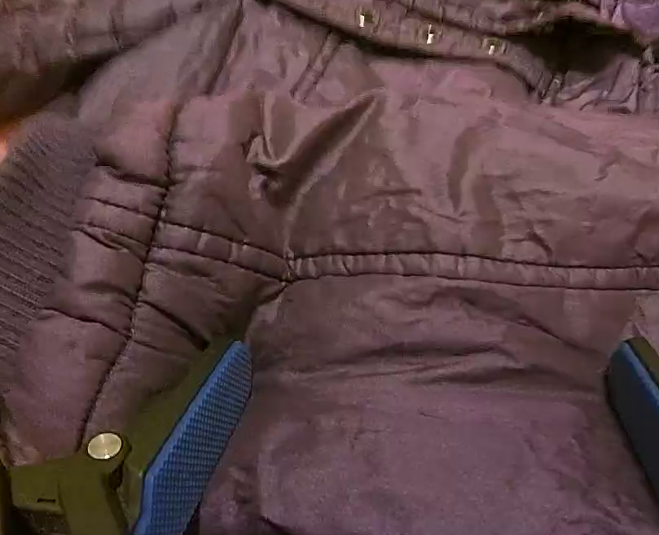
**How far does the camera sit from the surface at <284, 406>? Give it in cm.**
11 centimetres.

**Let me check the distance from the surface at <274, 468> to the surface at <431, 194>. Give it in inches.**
3 inches.

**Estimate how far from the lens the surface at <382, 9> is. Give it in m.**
0.21 metres.

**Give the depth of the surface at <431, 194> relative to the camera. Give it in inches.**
5 inches.

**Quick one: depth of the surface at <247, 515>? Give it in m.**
0.09 metres.

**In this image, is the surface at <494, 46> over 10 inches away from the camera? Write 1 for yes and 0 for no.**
0

